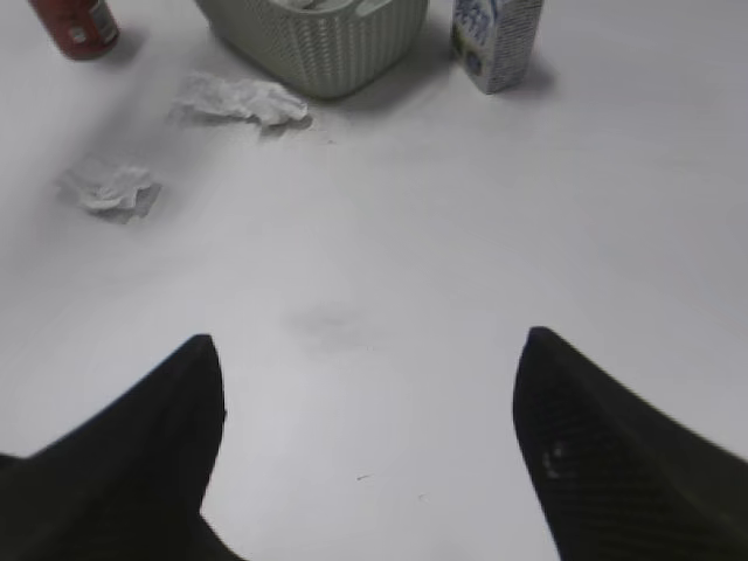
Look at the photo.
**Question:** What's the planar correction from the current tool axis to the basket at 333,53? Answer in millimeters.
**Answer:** Move the gripper 20 mm left and 37 mm up.

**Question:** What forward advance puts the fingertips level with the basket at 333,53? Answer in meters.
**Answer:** The basket at 333,53 is 0.335 m ahead.

